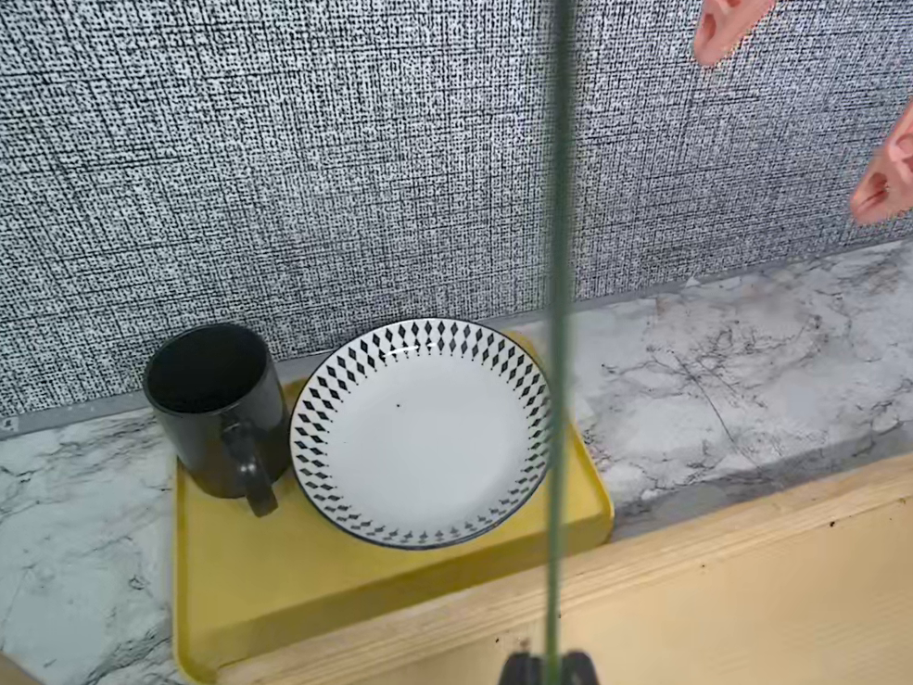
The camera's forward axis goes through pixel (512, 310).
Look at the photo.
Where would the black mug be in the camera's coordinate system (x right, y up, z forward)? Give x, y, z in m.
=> (-0.237, -0.031, 0.452)
